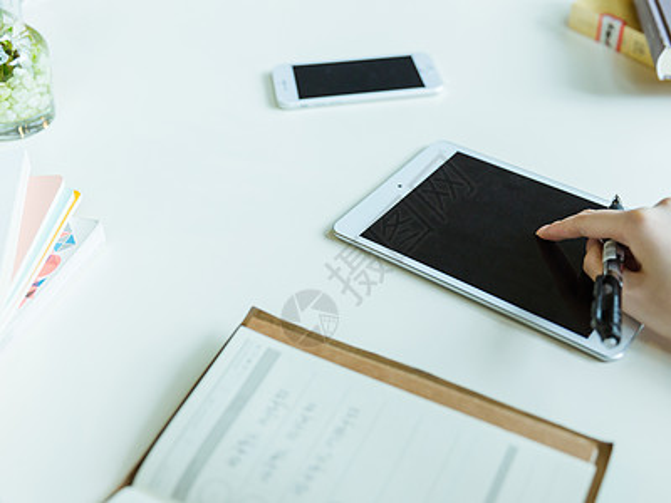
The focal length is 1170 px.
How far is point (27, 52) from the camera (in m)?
0.791
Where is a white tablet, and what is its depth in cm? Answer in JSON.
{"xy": [485, 240], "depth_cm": 73.2}
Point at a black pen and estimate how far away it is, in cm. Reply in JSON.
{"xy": [609, 290], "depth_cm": 65.9}
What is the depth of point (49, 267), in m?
0.695
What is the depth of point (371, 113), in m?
0.861
